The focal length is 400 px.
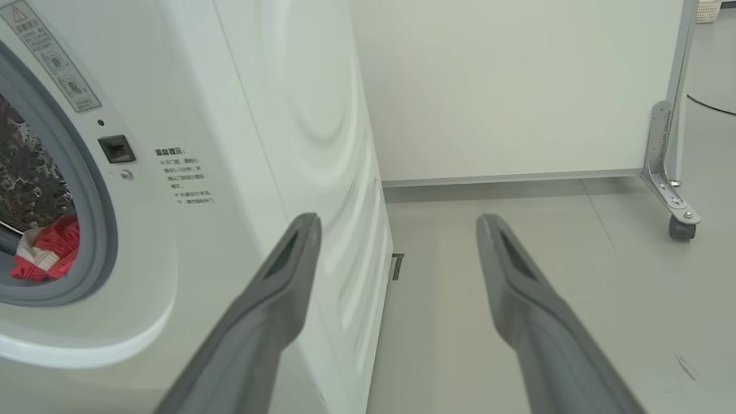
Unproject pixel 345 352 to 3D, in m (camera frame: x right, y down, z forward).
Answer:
(-0.028, 0.178, 0.490)

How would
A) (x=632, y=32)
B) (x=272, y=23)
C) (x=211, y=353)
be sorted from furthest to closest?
(x=632, y=32)
(x=272, y=23)
(x=211, y=353)

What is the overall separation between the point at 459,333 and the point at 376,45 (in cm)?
57.3

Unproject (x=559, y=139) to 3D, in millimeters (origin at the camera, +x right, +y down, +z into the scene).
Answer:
(416, -149, 867)

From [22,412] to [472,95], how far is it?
0.921 meters

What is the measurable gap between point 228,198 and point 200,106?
6.8 cm

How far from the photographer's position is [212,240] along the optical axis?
0.320 meters

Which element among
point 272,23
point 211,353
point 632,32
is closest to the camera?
point 211,353

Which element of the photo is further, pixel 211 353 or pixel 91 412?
pixel 91 412

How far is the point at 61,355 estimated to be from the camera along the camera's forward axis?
0.467 meters

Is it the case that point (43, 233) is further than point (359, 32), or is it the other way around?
point (359, 32)

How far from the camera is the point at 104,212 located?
34.6cm

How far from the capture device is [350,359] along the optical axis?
0.509 m

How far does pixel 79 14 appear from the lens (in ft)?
0.783

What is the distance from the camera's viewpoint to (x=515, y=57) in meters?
0.784

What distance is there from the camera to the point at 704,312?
629 mm

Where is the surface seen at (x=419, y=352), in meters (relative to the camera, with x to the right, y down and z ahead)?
(0.085, 0.243, 0.667)

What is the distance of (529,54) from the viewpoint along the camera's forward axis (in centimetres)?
77.7

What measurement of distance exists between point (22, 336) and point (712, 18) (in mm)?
3075

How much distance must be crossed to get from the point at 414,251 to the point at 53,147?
0.698 m

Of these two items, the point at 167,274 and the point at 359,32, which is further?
the point at 359,32

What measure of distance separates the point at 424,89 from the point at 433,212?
0.313 metres

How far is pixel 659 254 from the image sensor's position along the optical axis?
2.490 feet
